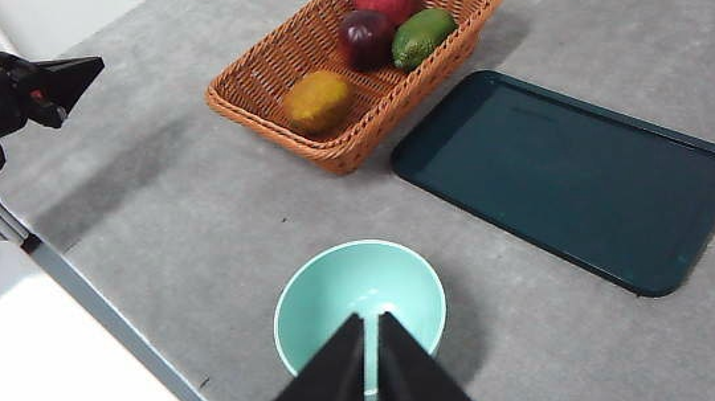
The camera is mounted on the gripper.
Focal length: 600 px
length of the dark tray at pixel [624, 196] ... 26.5 cm
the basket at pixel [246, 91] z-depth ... 62.0 cm
